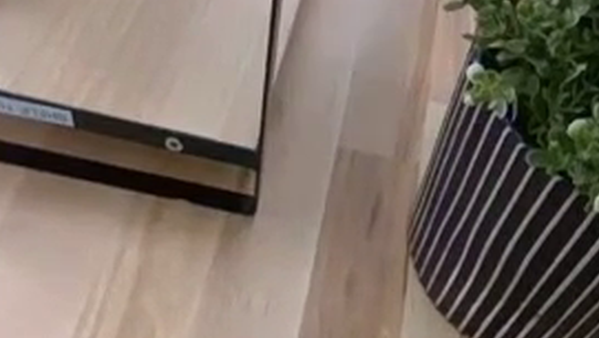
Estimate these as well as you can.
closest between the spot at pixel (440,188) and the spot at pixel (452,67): the spot at pixel (440,188)
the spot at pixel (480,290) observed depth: 28 cm
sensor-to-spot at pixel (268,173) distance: 36 cm
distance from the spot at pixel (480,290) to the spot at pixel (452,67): 18 cm
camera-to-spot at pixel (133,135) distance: 31 cm
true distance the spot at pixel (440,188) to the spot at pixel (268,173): 10 cm
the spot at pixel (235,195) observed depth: 34 cm
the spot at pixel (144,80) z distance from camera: 33 cm
